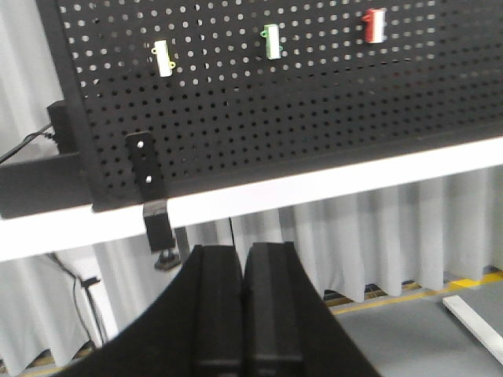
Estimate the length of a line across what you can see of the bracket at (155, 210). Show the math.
Actual size ≈ 18.0 cm
Edge pixels: (138, 132), (169, 269)
Size in the image = √((169 − 138)² + (269 − 132)²) = 140 px
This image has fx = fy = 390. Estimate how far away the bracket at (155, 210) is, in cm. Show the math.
Distance from the camera = focal length × actual size / size in the image = 390 × 18.0 / 140 = 50.1 cm
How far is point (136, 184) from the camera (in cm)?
49.3
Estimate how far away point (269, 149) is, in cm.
50.3
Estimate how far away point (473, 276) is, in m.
1.496
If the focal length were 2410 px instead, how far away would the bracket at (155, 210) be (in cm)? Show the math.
Distance from the camera = focal length × actual size / size in the image = 2410 × 18.0 / 140 = 309.9 cm
